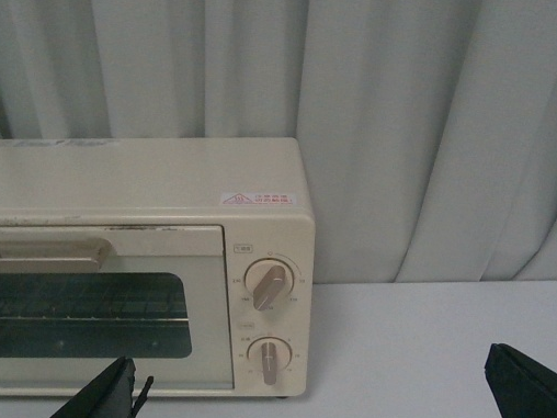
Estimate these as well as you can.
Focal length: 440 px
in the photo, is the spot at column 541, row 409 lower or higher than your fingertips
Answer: lower
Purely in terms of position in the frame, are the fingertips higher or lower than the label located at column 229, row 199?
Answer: lower
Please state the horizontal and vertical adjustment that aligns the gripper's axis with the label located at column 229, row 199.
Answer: 0.030 metres to the left, 0.051 metres down
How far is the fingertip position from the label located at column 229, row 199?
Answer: 0.232 metres
